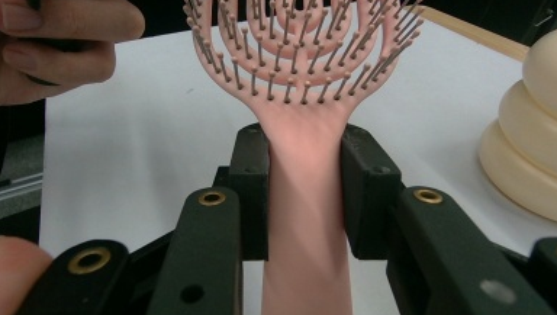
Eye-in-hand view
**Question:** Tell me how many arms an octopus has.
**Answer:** An octopus has eight arms.

**Question:** Is the distance from the camera to the cream ringed cup @ x=544, y=150 greater than the distance to the brush @ x=300, y=70?
**Answer:** Yes.

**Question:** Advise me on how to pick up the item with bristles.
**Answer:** Grip it by the handle.

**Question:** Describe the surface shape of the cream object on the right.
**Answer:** It has smooth, rounded tiers that look like stacked rings.

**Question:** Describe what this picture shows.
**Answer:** A black two-jawed gripper holds a pink hairbrush over a white surface, with a cream rounded, tiered object at the right and part of a person's hand at the left.

